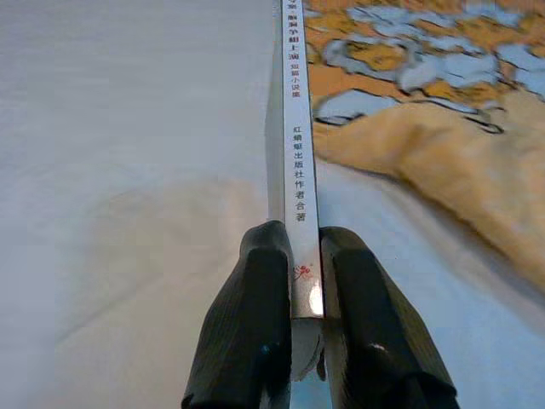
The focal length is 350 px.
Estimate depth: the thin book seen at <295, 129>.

Roughly 115 millimeters.

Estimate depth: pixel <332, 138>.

Roughly 383 millimeters.

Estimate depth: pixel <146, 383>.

Roughly 222 millimeters.

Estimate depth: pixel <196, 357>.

Roughly 63 millimeters.

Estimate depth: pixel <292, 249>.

Roughly 91 millimeters.

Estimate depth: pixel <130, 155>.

Roughly 390 millimeters.

